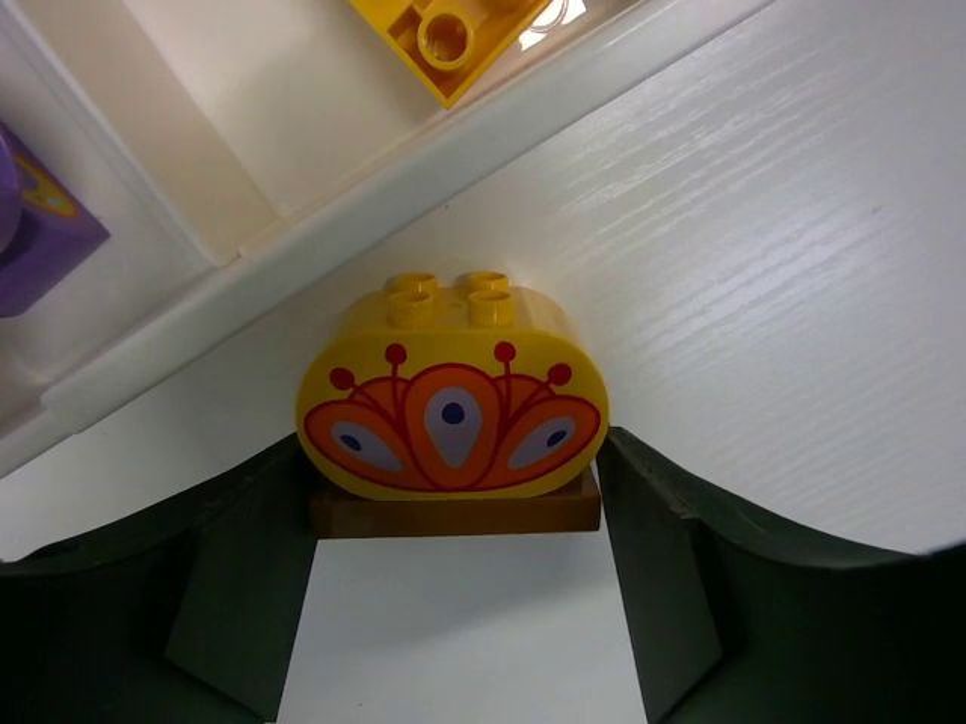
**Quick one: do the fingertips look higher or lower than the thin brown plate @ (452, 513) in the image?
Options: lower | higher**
higher

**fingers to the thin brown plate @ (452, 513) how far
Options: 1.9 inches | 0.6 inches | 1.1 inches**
1.1 inches

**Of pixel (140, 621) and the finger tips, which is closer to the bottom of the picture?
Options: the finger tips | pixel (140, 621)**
pixel (140, 621)

